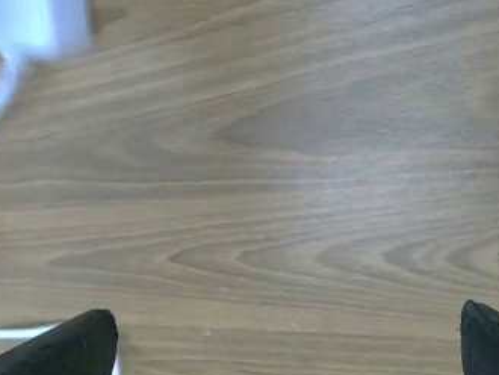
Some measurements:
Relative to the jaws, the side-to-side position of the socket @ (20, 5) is 12.8 cm left.
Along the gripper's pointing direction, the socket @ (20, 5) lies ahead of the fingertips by 18.4 cm.
